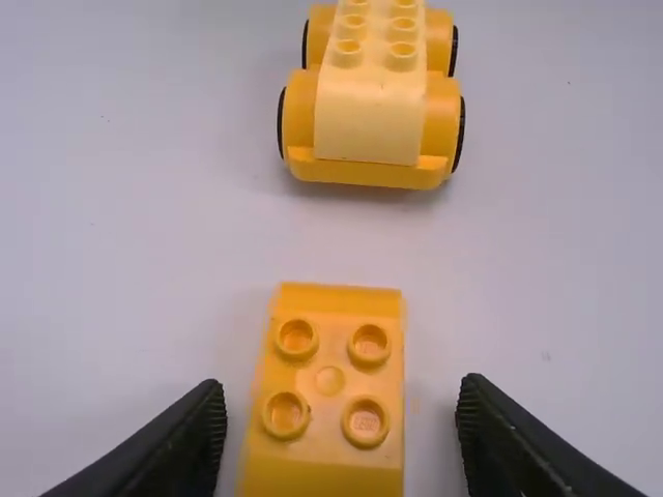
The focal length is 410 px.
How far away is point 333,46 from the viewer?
124mm

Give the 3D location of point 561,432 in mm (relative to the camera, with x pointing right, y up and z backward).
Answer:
(55, -45, -100)

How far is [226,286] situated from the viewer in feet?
0.407

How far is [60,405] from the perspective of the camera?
0.342ft

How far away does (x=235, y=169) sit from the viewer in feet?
0.502

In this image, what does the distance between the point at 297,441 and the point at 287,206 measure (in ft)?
0.272

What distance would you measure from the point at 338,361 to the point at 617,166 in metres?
0.137

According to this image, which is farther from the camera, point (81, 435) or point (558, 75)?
point (558, 75)

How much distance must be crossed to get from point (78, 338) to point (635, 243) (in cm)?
17.6

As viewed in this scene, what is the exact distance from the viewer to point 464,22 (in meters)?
0.215

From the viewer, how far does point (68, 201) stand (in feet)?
0.474

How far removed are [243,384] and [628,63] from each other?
22.3cm

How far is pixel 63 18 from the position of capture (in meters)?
0.221

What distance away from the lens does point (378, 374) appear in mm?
87

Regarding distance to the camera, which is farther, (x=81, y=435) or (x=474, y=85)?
(x=474, y=85)

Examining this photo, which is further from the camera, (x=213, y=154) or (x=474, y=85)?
(x=474, y=85)

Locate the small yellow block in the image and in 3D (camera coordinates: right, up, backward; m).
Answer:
(328, 381), at (-0.002, -0.027, -0.086)

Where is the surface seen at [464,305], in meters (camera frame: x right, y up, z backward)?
(0.037, -0.016, -0.120)
